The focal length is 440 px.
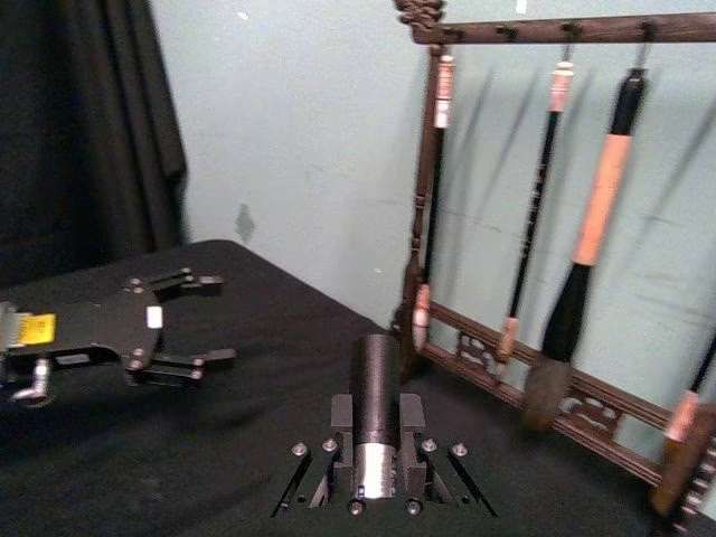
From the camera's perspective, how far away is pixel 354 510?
103mm

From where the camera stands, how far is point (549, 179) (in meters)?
0.36

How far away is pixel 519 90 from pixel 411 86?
0.12 meters

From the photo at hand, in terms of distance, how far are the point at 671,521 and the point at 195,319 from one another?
0.52 meters

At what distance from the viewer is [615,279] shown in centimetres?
34.0

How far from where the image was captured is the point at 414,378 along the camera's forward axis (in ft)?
1.57

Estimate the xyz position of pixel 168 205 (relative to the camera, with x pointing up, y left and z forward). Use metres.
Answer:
(0.133, 0.391, 0.919)

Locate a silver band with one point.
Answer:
(375,470)

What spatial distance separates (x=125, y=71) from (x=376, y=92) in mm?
584

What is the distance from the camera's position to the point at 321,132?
568 mm

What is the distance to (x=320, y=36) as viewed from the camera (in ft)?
1.70

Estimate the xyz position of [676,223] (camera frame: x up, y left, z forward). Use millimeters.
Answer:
(31, -221, 301)

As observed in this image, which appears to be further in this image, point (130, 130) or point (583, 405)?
point (130, 130)

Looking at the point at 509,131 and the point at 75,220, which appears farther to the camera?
the point at 75,220

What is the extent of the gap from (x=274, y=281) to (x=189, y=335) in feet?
0.55

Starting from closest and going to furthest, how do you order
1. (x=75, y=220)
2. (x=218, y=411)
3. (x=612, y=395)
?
1. (x=612, y=395)
2. (x=218, y=411)
3. (x=75, y=220)

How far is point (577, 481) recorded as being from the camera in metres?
0.36

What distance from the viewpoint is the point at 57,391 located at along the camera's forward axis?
451 mm
